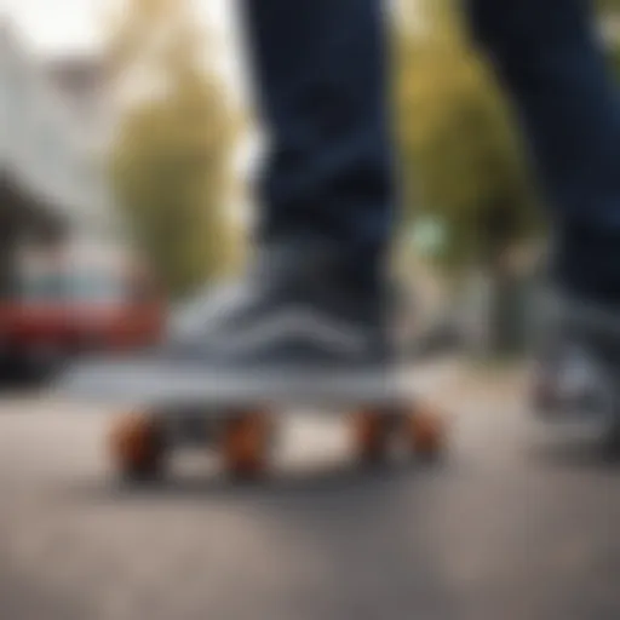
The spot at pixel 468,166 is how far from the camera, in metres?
2.756m
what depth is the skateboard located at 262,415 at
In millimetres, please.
2732mm
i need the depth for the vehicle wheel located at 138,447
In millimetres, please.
2616mm
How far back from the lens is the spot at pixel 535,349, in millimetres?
2810mm
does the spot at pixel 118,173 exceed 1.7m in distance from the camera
yes
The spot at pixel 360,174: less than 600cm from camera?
yes
